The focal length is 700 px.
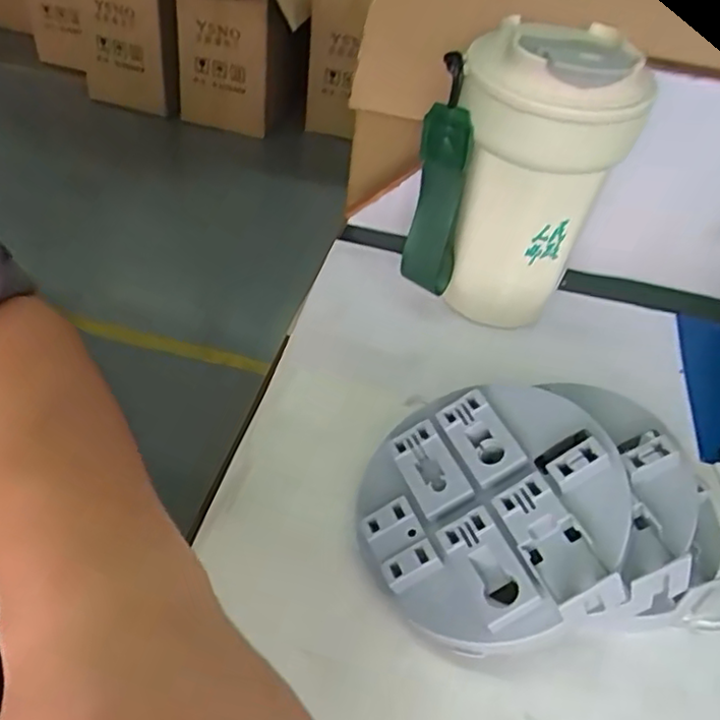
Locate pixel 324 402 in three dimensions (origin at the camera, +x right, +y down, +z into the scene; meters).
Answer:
(-0.018, 0.022, 0.357)

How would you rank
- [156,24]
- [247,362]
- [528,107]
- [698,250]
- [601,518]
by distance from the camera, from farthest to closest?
[156,24]
[247,362]
[698,250]
[528,107]
[601,518]

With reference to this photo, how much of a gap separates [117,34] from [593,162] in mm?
2137

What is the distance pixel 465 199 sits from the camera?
0.354m

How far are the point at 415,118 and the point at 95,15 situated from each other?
203.6cm

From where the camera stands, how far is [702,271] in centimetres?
44.5

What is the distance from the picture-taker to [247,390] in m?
1.453

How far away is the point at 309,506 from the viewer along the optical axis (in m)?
0.307

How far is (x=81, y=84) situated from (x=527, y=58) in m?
2.338

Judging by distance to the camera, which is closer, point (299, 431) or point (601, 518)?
point (601, 518)

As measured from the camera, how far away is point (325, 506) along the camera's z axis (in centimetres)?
30.7

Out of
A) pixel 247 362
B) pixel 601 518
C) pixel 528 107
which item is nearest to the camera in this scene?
pixel 601 518

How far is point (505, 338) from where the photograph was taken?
1.330ft

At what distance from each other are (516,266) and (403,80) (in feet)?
0.403

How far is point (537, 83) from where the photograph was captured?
29.6 cm

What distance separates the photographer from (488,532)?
25.2cm

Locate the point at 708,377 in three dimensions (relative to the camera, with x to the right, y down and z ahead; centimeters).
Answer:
(22.7, 1.2, 45.4)

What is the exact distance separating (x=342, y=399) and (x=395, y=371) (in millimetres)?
34

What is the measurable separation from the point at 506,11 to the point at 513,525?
0.779 feet

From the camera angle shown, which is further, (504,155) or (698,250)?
(698,250)

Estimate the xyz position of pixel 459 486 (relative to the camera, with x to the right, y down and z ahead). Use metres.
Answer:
(0.038, 0.049, 0.268)

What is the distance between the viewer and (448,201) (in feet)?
1.166
